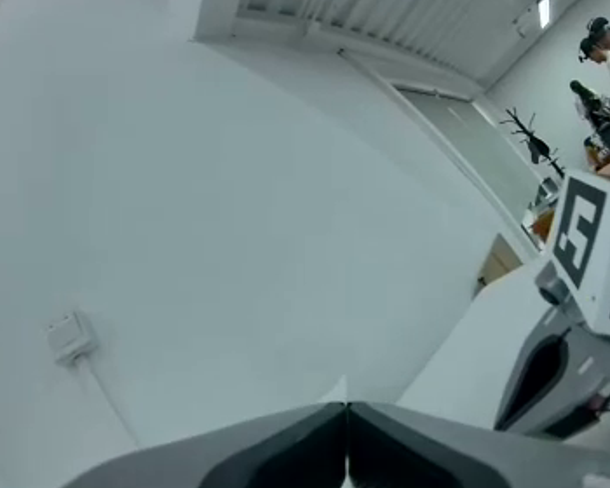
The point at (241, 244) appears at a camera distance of 640 millimetres.
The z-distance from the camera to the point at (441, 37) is 2320 millimetres.
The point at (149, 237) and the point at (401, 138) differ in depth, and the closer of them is the point at (149, 237).
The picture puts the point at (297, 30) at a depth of 1390 millimetres.
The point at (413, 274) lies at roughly 794 millimetres from the camera.
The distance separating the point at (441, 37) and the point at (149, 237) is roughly 3427 millimetres.
